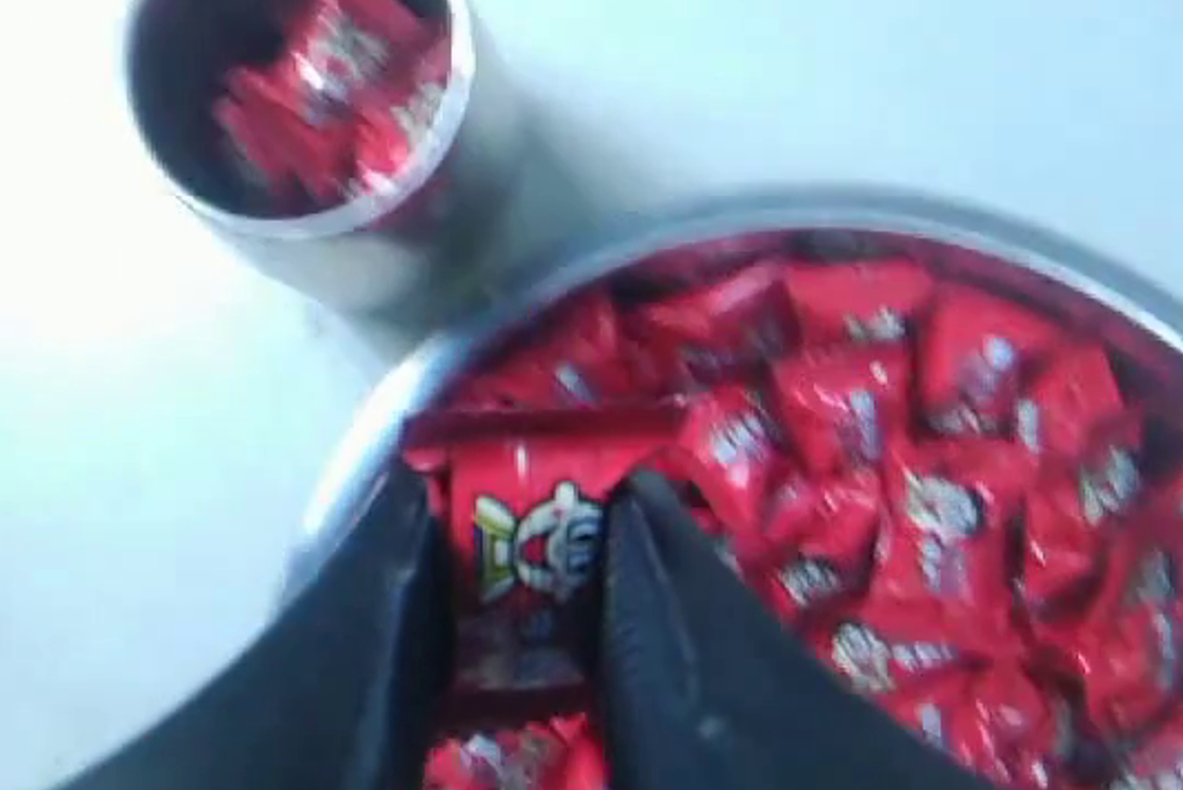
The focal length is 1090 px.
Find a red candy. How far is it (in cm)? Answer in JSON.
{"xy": [846, 392], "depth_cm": 23.2}
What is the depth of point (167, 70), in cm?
21.1
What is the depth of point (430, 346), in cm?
22.9
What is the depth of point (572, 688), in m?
0.106
